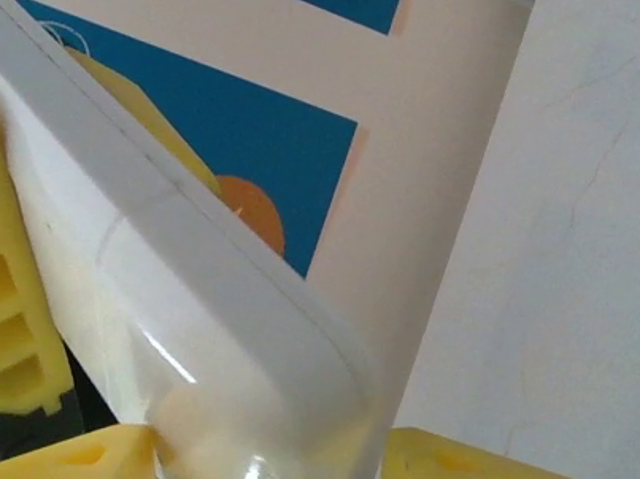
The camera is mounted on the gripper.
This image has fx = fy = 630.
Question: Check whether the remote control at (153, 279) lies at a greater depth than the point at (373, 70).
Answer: no

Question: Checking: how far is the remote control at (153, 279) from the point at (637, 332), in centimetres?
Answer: approx. 41.6 cm

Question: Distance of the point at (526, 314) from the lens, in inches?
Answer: approx. 21.1 in

